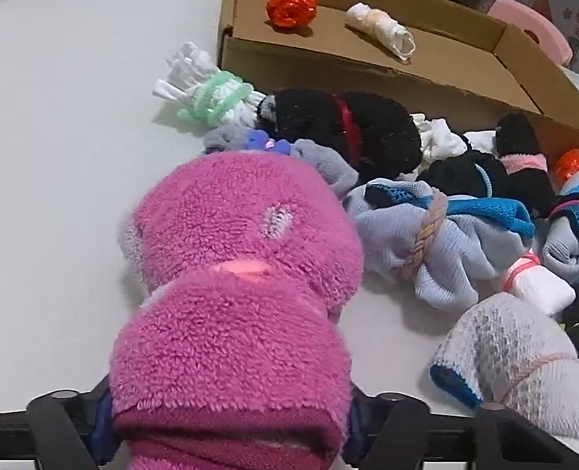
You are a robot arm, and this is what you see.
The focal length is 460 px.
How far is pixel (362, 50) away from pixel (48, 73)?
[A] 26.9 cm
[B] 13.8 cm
[A]
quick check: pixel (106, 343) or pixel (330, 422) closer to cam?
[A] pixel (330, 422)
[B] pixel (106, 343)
[A]
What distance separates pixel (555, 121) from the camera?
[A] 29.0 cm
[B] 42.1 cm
[A]
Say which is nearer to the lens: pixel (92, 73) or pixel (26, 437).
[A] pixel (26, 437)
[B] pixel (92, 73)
[A]
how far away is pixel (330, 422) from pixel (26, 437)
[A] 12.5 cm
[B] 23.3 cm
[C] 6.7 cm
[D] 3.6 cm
[C]
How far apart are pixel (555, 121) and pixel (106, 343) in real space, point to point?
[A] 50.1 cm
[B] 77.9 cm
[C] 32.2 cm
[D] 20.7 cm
[C]
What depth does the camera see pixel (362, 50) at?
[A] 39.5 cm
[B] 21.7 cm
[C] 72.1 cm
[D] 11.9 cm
[A]
